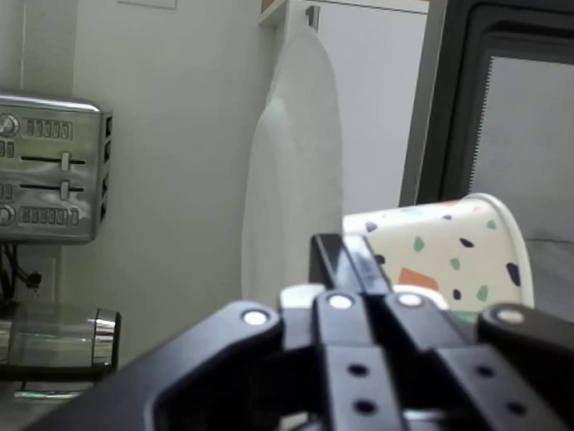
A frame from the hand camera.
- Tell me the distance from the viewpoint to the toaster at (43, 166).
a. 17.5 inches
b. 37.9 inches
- b. 37.9 inches
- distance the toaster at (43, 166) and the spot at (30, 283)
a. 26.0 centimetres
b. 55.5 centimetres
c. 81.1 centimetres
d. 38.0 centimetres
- d. 38.0 centimetres
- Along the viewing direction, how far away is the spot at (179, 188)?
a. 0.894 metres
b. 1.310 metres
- b. 1.310 metres
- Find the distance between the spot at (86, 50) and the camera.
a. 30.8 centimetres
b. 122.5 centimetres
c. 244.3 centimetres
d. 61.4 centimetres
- b. 122.5 centimetres
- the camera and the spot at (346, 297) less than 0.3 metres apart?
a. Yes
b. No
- a. Yes
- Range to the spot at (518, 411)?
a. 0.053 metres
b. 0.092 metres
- b. 0.092 metres
